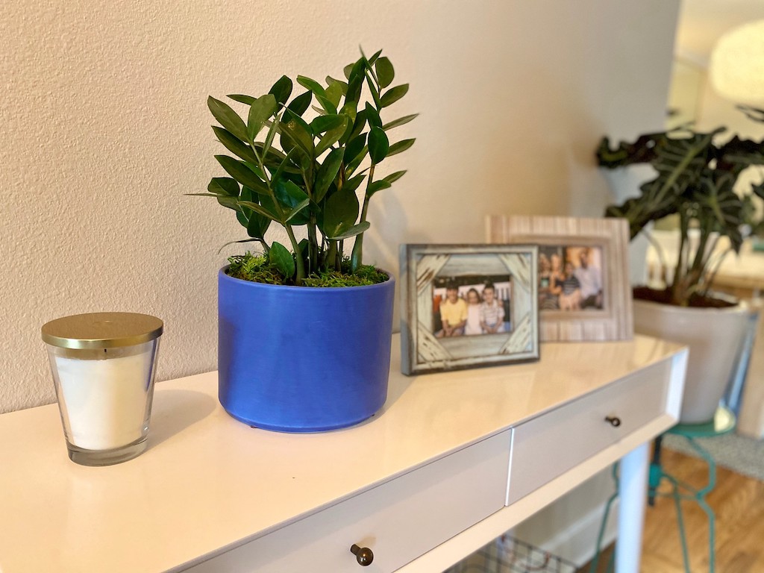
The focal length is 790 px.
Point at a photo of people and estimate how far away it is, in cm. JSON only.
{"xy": [471, 306], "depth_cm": 105.2}
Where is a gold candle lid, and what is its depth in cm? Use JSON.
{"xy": [101, 329], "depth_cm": 70.8}
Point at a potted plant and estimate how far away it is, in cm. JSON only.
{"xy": [312, 281], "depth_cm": 80.5}
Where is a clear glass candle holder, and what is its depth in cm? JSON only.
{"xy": [104, 383], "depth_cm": 69.9}
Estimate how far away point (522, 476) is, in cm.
93.0
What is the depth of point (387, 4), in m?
1.078
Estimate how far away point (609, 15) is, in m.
1.503
